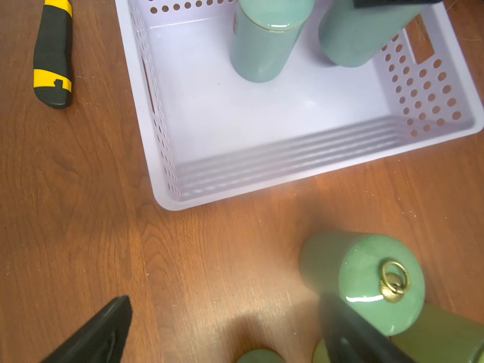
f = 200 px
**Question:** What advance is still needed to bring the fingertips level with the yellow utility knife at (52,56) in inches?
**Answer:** 8.9

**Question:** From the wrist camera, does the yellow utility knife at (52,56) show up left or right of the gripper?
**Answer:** left

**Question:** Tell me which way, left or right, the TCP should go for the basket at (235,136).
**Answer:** right

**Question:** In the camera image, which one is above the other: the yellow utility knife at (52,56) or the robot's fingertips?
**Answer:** the yellow utility knife at (52,56)

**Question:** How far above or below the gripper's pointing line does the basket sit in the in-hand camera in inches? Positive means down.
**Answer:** -0.8

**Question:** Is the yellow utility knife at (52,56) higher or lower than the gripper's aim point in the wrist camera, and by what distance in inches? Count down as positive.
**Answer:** -4.2

